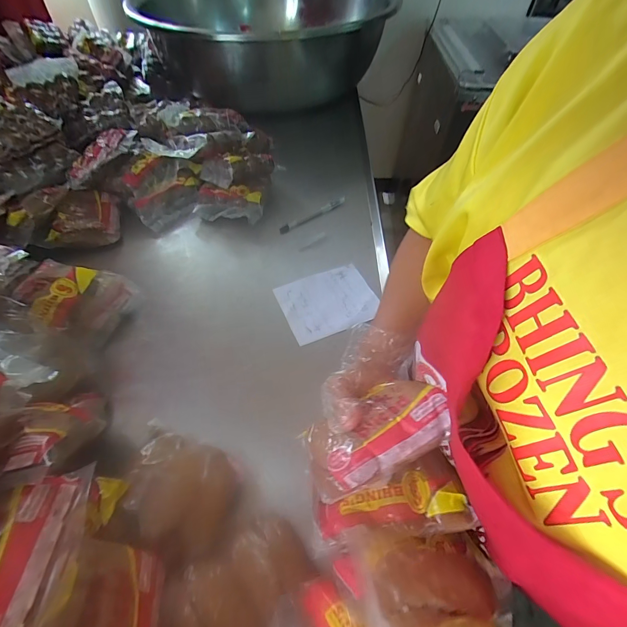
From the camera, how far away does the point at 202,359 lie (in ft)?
1.484

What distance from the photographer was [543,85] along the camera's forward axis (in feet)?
0.631

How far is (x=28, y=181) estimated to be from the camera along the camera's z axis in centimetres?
57.8

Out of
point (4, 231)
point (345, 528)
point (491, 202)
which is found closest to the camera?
point (491, 202)

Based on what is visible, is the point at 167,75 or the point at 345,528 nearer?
the point at 345,528

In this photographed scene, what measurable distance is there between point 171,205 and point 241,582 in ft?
1.826

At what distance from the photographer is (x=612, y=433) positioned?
15.8 centimetres

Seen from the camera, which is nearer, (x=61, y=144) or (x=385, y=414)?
(x=385, y=414)

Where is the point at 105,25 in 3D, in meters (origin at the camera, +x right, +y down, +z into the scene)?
(-0.541, -0.748, 0.892)

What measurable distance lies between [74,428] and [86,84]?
2.456 ft

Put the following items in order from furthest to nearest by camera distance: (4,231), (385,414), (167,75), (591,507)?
(167,75) → (4,231) → (385,414) → (591,507)

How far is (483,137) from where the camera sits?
240mm

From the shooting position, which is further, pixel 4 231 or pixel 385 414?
pixel 4 231

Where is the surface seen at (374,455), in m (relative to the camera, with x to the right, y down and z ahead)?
(0.048, 0.113, 0.271)

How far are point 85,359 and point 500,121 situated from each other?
463mm

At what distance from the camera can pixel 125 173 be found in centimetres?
58.8

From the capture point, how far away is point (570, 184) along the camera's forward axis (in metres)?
0.176

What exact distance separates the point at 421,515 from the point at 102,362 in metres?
0.383

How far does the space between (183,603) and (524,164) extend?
1.262ft

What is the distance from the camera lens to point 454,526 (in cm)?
25.4

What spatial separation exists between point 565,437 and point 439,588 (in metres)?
0.139

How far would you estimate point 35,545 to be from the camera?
22.0 centimetres

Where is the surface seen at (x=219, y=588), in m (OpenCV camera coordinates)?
(-0.074, 0.218, 0.272)
